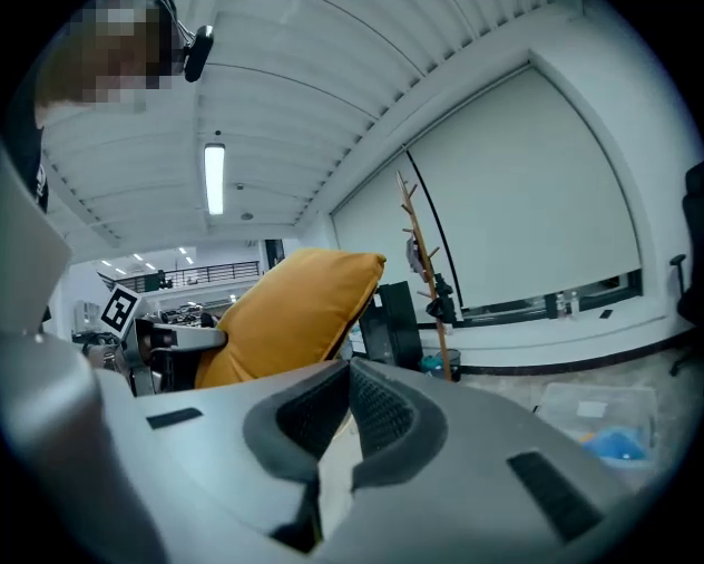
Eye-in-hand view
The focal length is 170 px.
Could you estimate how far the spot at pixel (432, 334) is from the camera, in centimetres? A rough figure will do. Around 172 centimetres.
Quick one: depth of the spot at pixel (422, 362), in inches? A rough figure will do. About 53 inches from the camera.
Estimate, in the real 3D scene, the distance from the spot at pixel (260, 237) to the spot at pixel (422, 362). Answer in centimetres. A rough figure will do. Roughly 352 centimetres.
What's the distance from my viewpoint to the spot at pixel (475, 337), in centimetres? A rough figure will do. It's about 132 centimetres away.
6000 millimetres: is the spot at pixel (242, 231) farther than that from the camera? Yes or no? No
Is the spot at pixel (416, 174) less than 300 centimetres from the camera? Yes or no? Yes
